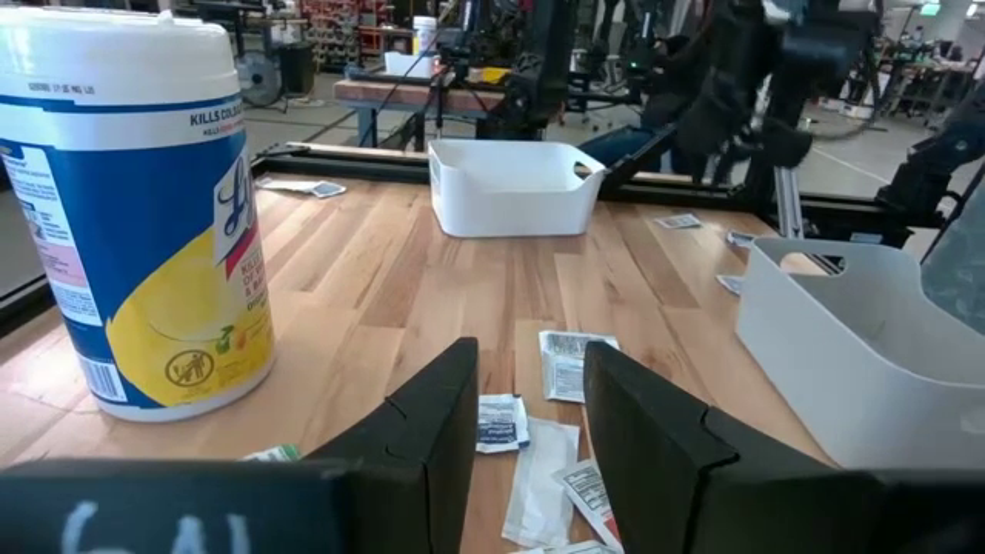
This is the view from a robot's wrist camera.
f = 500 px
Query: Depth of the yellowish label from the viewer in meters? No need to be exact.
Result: 0.27 m
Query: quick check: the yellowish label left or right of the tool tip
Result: left
